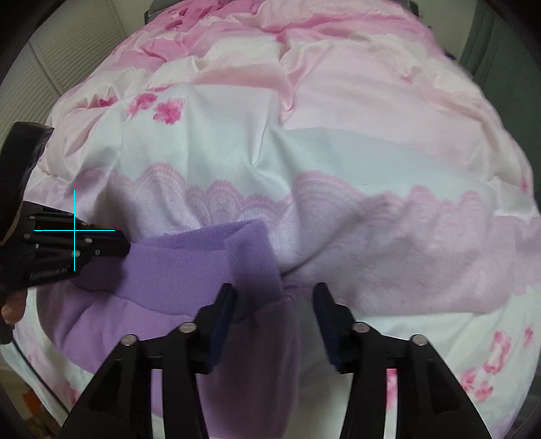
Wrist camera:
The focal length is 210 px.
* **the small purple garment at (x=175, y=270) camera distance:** 16cm
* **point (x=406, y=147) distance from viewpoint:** 13cm
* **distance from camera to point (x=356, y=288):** 15cm
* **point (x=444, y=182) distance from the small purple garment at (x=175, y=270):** 22cm
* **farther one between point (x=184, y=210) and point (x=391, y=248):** point (x=184, y=210)
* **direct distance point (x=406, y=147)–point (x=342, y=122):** 7cm
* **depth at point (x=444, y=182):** 11cm
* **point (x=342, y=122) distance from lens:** 17cm
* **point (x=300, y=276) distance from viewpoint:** 17cm
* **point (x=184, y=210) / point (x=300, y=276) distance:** 11cm
